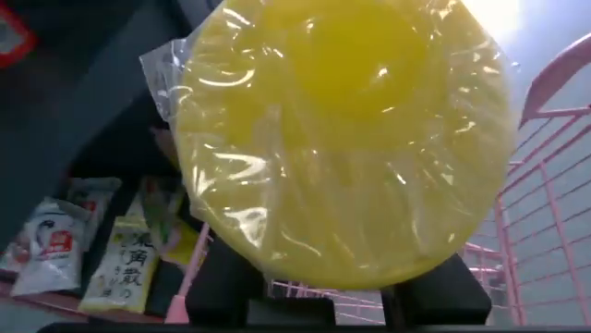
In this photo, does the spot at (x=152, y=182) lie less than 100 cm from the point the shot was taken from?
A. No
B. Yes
B
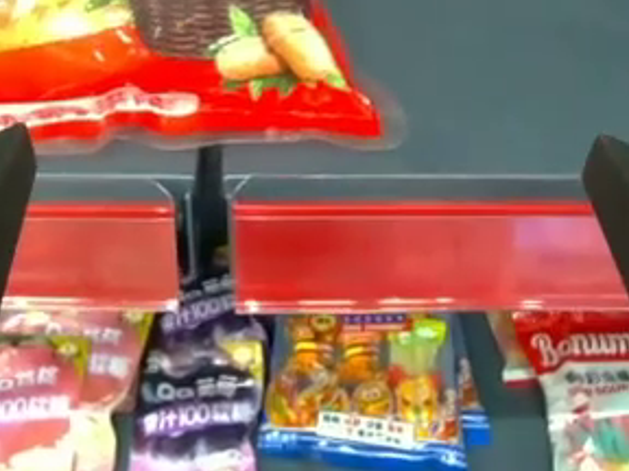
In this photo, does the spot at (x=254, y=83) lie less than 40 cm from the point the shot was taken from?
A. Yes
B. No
A
